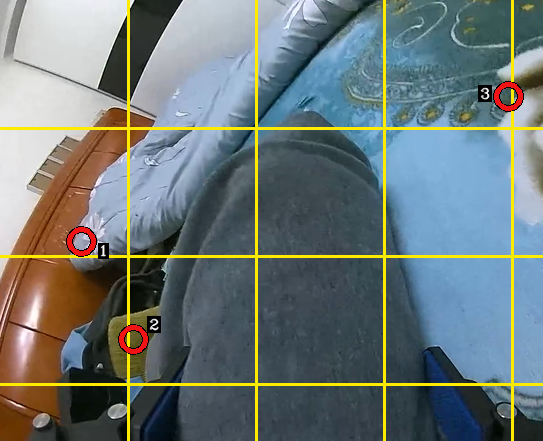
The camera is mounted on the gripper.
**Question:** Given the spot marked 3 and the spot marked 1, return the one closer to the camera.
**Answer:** the spot marked 3

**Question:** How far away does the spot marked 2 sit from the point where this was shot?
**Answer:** ~0.475 m

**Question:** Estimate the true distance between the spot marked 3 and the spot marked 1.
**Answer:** ~1.070 m

